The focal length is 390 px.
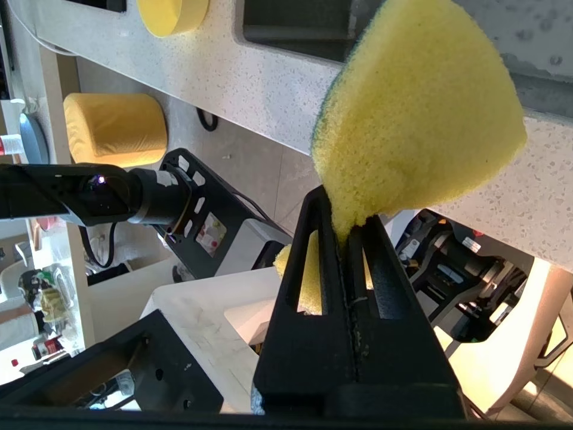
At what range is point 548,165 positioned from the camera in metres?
0.265

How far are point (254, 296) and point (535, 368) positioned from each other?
91.4 centimetres

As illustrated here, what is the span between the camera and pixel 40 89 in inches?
43.69

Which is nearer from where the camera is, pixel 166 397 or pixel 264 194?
pixel 166 397

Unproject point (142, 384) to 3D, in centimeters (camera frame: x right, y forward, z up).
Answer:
(-10.5, 28.4, -12.4)

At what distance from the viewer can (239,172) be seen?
1978 millimetres

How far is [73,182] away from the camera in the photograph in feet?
1.586

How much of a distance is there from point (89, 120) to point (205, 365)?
6.934 feet

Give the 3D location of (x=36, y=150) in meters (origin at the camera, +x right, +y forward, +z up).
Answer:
(-0.776, 1.214, 0.199)

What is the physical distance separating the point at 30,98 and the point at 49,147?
0.162 metres

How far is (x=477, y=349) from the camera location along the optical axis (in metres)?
0.992

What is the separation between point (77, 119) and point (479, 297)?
2.052 metres

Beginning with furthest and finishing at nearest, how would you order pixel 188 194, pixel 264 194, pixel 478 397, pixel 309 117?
pixel 264 194 → pixel 478 397 → pixel 188 194 → pixel 309 117

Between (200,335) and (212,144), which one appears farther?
(212,144)

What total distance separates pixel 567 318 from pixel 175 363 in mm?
930

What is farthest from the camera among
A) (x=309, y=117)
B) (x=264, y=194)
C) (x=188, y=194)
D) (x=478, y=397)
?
(x=264, y=194)

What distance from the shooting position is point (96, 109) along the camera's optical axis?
2.098 meters

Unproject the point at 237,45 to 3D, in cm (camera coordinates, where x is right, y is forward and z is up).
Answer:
(-5.9, 47.1, 20.7)

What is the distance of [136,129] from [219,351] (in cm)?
218.9

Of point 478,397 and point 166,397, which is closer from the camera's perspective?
point 166,397

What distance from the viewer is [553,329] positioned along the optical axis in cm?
89.1

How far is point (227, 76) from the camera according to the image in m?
0.499

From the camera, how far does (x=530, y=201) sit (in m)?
0.279
